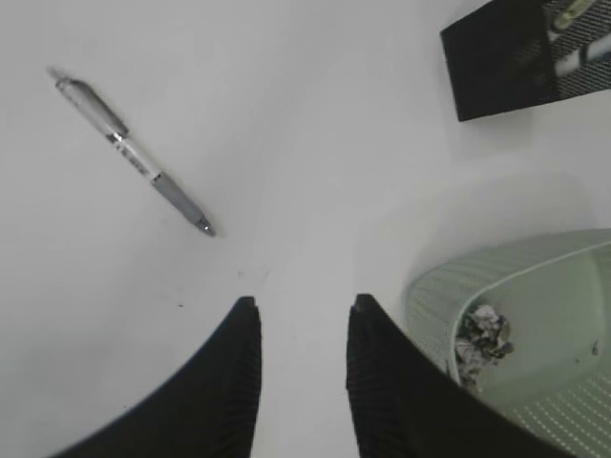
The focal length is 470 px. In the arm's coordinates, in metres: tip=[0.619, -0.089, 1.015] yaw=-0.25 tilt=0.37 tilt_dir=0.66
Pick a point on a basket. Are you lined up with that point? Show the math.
Basket: at (536, 314)
Where the gripper would land: (224, 205)
Offset right in the picture ≈ 0.253 m
Offset up in the picture ≈ -0.096 m
Picture right, in the arm's axes = (cos(yaw), sin(yaw)) = (cos(-0.25), sin(-0.25)) = (0.969, -0.247)
Picture up, in the arm's axes = (-sin(yaw), cos(yaw)) = (0.247, 0.969)
Move = offset right * picture right + offset up * picture up = 0.253 * (0.969, -0.247) + (-0.096) * (0.247, 0.969) = (0.221, -0.156) m
Target = tip + move = (0.619, -0.089) + (0.221, -0.156) = (0.840, -0.245) m
Distance to move = sqrt(0.221^2 + (-0.156)^2) = 0.271 m
Lined up (within 0.02 m)? 0.271 >= 0.02, so no
